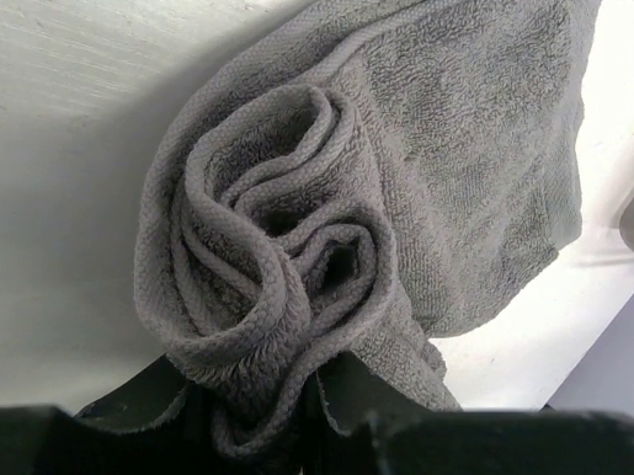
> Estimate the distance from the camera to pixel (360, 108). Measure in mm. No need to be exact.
147 mm.
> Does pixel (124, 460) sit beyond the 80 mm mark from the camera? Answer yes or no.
No.
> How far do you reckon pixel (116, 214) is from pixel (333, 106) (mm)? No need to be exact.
68 mm.
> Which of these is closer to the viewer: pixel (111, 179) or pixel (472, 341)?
Pixel (111, 179).
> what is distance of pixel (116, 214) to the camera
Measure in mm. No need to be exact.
135 mm.
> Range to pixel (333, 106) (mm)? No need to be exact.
128 mm.
